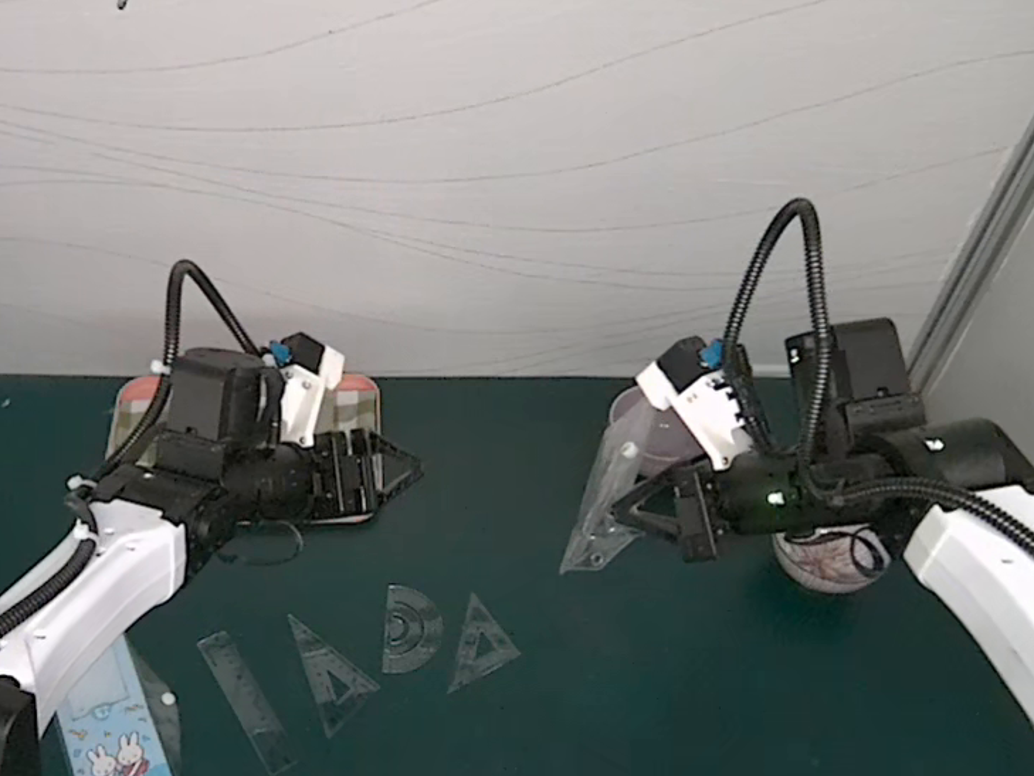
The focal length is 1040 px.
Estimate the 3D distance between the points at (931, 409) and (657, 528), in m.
0.71
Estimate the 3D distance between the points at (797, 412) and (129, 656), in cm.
65.0
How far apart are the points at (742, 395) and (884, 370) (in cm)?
9.8
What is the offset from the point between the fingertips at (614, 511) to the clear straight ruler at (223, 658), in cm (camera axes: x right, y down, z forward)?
-33.3, 14.9, 21.5
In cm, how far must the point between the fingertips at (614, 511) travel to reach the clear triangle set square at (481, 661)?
27.5
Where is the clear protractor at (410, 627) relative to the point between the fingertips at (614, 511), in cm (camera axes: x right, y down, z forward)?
-15.0, 12.2, 23.6
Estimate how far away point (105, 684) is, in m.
0.98
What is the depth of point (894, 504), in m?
0.57
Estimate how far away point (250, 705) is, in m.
0.97
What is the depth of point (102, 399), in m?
1.21
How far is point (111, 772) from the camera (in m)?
0.92
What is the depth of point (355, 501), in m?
0.79
